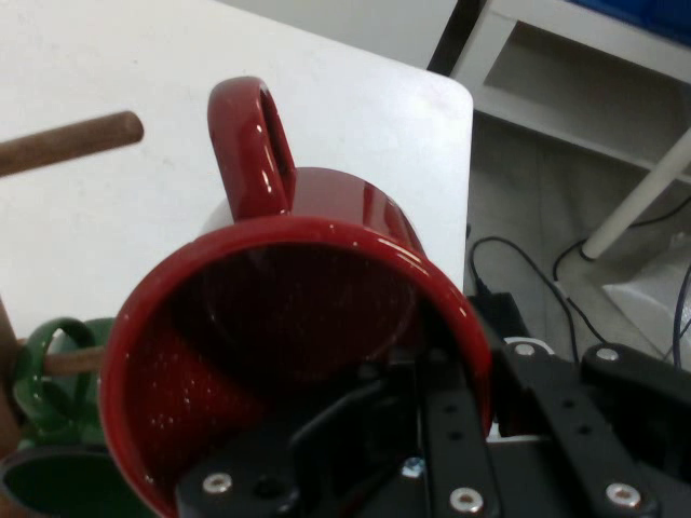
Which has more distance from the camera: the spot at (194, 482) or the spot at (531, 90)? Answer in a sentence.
The spot at (531, 90) is the more distant one.
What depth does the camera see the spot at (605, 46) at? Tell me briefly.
40 inches or so.
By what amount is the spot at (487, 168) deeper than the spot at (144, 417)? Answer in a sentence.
The gap is 47 inches.
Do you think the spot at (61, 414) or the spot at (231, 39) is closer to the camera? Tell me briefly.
The spot at (61, 414).
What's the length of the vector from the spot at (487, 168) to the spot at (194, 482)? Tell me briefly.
Just about 51 inches.
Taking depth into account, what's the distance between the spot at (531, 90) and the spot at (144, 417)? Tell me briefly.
Just about 47 inches.
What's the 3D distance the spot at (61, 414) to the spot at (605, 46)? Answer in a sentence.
It's about 39 inches.
